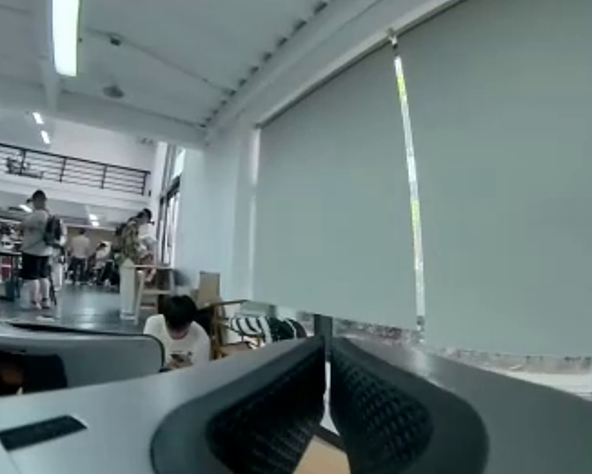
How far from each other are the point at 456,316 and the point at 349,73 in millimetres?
1850

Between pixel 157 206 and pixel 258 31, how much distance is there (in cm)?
413.7

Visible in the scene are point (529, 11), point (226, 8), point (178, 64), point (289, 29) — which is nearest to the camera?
point (529, 11)

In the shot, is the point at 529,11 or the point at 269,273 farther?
the point at 269,273

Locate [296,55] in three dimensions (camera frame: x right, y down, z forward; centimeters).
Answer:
(-2.2, -151.0, 199.6)

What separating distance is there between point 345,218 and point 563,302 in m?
1.326

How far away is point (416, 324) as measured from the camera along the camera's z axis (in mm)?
1371

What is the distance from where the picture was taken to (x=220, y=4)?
5.456 ft

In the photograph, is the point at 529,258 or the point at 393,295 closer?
the point at 529,258

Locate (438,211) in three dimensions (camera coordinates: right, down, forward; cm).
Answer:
(73.8, -12.1, 130.1)

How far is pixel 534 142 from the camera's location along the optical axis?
906mm

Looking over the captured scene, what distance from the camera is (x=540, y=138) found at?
0.884 m

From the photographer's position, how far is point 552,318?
0.838m

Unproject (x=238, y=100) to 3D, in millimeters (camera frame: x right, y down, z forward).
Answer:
(-658, -1479, 2779)

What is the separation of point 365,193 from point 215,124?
8.322 ft

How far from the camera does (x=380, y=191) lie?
1.611m

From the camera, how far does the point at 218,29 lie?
76.32 inches

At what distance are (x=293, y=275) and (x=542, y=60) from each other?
7.136 feet

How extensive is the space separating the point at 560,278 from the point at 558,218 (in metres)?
0.251

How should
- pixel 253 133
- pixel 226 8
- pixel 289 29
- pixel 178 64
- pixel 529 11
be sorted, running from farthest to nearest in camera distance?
pixel 253 133
pixel 178 64
pixel 289 29
pixel 226 8
pixel 529 11

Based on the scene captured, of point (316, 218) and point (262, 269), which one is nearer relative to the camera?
point (316, 218)

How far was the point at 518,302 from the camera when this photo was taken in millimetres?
965

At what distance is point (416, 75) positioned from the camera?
141.2 centimetres
